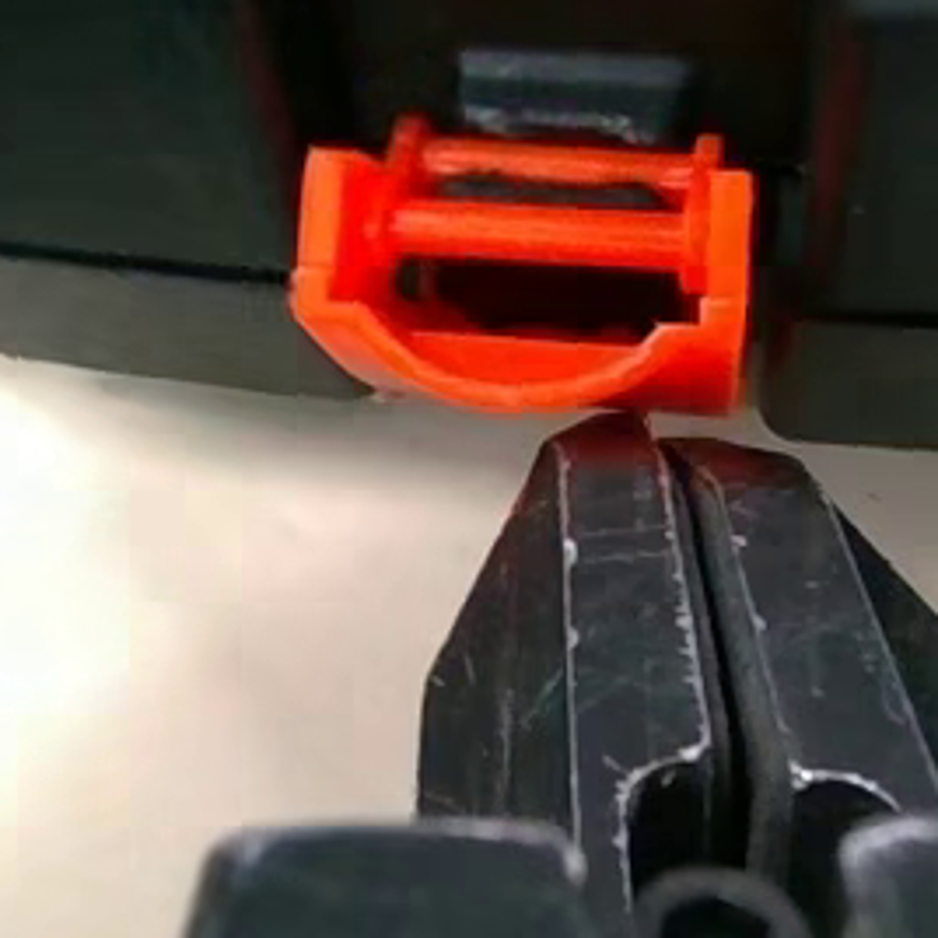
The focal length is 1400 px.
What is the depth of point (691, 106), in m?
0.086
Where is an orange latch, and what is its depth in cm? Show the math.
Position in the image: (481, 274)
Endpoints: (300, 256), (751, 283)
Size in the image = √((751 - 300)² + (283 - 256)²) = 452 px
Physical size ≈ 2.5 cm
Distance = focal length · physical size / size in the image = 1400 · 2.5 / 452 = 7.7 cm
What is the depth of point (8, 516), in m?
0.122
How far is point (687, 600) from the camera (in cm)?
7.1
